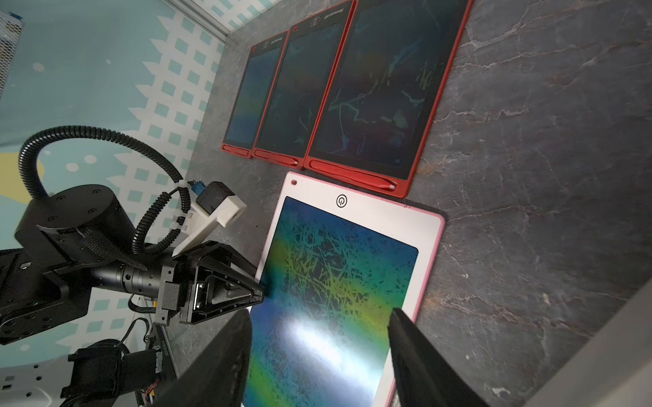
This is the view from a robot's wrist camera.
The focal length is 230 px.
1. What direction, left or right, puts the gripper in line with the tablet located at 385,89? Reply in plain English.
Compared with the jaws, the tablet located at 385,89 is off to the right.
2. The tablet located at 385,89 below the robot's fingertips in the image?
No.
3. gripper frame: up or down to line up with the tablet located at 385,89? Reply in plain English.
In the gripper frame, pointing straight at the tablet located at 385,89 requires the gripper to move up.
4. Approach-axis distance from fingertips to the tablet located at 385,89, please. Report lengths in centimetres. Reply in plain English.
Moving straight along its axis, the tool tip reaches the level of the tablet located at 385,89 after 19.8 centimetres.
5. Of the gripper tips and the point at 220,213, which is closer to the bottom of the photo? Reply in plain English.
The gripper tips are closer to the bottom edge than the point at 220,213.
